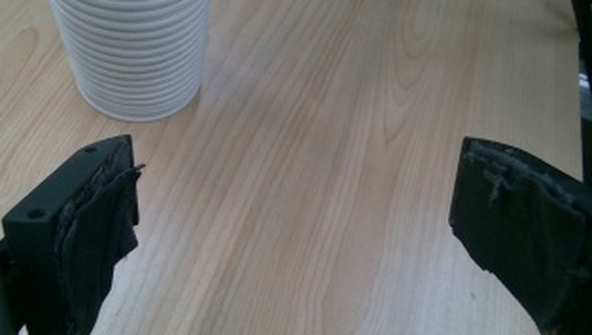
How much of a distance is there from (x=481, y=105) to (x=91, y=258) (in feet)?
0.908

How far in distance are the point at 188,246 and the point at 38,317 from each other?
0.130 meters

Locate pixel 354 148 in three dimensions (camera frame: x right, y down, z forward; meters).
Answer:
(0.034, -0.011, 0.246)

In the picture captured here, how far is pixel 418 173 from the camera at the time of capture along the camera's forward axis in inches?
9.85

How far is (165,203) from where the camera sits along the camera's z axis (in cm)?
20.1

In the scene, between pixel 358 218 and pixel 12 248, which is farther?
pixel 358 218

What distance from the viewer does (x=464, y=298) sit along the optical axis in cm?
22.2

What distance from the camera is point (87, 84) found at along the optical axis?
0.197 meters

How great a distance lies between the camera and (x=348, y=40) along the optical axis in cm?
28.6

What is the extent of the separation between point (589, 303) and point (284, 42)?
0.768ft

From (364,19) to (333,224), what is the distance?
160 millimetres

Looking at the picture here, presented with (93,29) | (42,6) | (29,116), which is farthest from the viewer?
(42,6)

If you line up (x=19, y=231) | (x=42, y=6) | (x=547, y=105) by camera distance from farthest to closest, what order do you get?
(x=547, y=105)
(x=42, y=6)
(x=19, y=231)

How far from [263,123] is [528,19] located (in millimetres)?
251

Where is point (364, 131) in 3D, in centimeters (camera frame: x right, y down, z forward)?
(4.0, -2.2, 25.4)

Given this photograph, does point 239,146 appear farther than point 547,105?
No

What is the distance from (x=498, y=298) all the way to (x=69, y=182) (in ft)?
0.732

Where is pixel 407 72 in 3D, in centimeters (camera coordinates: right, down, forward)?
(7.5, -6.4, 28.6)

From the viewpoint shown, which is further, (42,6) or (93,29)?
(42,6)

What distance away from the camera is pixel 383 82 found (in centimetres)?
27.6

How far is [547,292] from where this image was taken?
0.072 metres

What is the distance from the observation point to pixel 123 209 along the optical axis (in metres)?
0.082

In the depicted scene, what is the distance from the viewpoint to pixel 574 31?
353 millimetres
